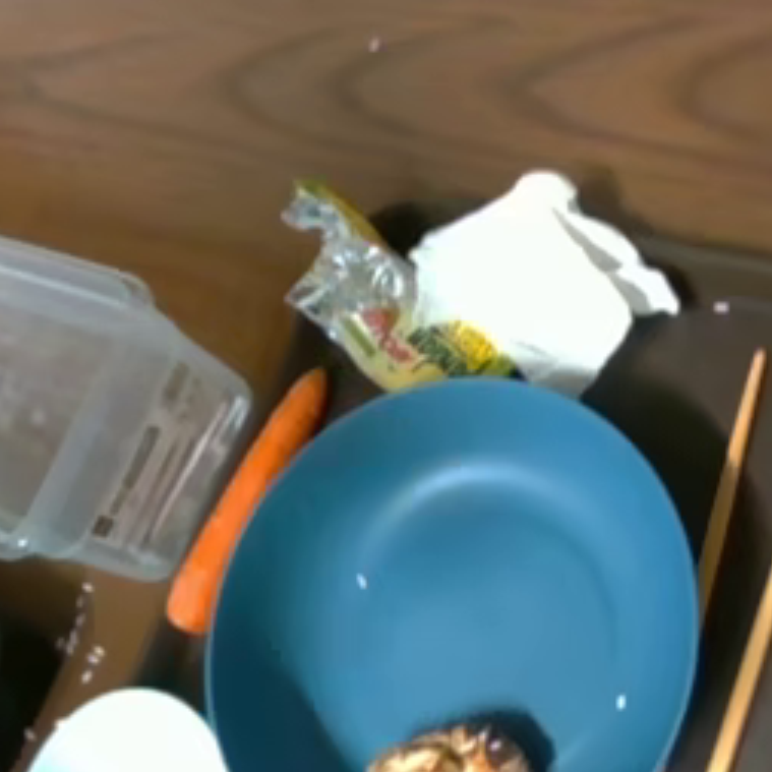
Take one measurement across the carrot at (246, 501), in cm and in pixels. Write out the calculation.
Actual size ≈ 13.6 cm
Endpoints: (178, 627), (318, 370)
Size in the image = √((318 - 178)² + (627 - 370)²) = 293 px
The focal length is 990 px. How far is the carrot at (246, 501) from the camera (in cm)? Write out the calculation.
Distance = focal length × actual size / size in the image = 990 × 13.6 / 293 = 46.0 cm
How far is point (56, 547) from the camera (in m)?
0.421
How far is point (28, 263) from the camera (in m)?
0.470
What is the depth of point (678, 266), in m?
0.427
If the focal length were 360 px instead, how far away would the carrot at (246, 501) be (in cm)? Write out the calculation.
Distance = focal length × actual size / size in the image = 360 × 13.6 / 293 = 16.7 cm
